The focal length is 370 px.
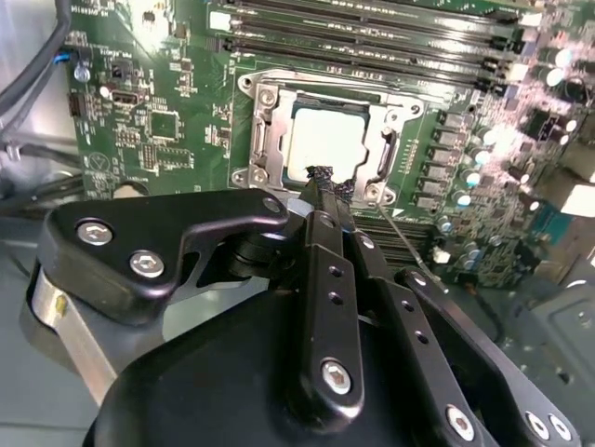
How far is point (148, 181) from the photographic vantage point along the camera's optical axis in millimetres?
227

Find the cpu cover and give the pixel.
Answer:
[269, 126]

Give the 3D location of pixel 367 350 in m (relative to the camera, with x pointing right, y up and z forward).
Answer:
(0.016, -0.028, 0.081)

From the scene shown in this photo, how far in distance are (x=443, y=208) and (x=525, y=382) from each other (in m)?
0.16

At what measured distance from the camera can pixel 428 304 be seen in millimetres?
106

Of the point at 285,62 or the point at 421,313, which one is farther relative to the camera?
the point at 285,62

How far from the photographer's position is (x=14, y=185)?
0.25m

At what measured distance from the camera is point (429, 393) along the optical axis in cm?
6.7

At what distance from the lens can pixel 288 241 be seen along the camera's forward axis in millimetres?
112

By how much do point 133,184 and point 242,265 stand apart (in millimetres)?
149

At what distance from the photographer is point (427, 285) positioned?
11.5 cm

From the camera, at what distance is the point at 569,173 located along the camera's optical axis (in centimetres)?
20.9

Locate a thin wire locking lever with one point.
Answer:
[403, 237]

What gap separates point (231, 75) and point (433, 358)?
17.2 cm

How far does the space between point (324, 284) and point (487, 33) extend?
171 mm

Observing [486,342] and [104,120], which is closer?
[486,342]

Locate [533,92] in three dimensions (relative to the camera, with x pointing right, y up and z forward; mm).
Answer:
(131, 71, 201)

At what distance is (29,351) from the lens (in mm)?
178
